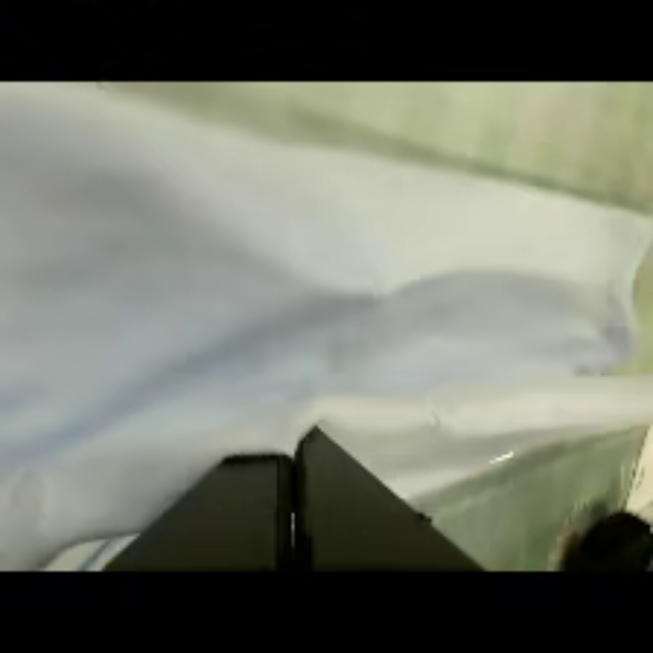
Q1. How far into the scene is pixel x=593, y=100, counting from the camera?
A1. It's about 18.6 inches away.

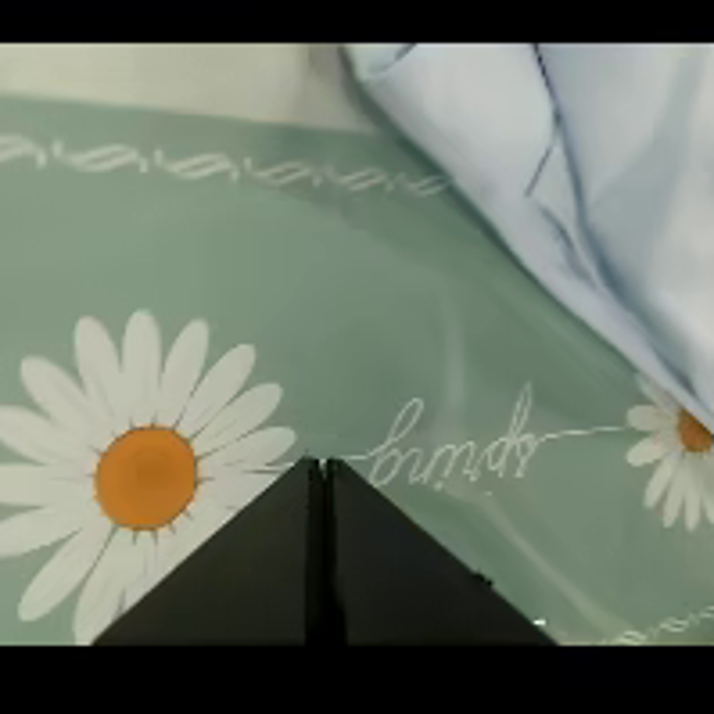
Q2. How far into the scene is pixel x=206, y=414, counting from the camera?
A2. It's about 12.2 inches away.

